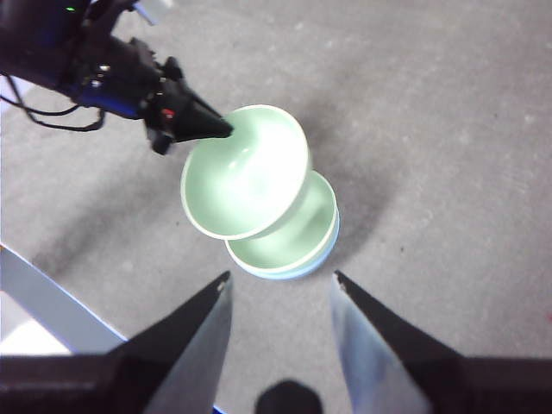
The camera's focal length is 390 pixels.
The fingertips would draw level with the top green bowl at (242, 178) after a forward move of twenty-nine centimetres.
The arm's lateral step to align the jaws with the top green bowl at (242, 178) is four centimetres to the left.
